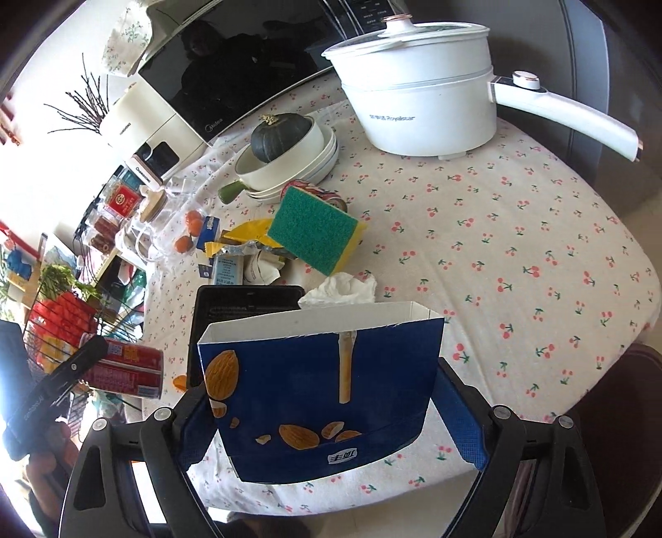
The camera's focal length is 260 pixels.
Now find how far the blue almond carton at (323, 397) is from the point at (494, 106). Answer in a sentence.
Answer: I get 38.1cm.
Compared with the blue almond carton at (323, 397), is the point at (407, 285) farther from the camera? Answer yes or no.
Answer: Yes
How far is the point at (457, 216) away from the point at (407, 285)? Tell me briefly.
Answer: About 10.0cm.
